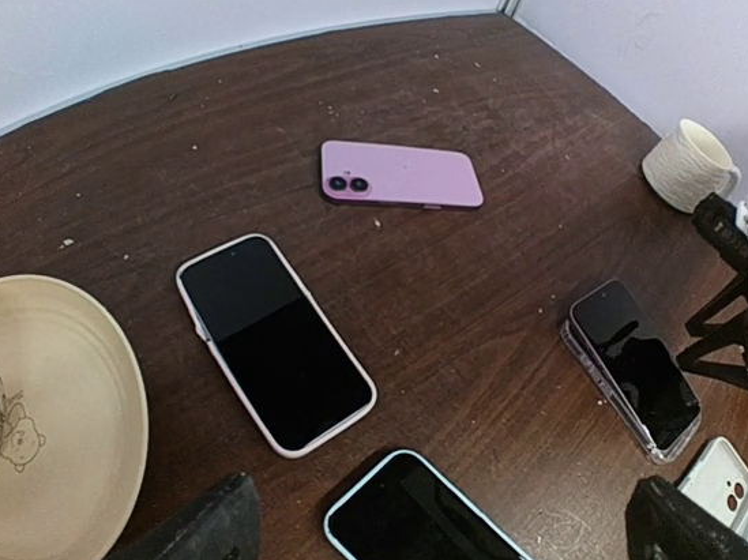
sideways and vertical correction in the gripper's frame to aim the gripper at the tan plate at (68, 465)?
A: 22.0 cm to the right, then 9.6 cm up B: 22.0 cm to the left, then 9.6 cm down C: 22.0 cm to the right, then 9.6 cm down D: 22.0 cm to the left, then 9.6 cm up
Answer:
B
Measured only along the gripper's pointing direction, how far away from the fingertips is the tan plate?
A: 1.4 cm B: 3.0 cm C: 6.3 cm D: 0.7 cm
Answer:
C
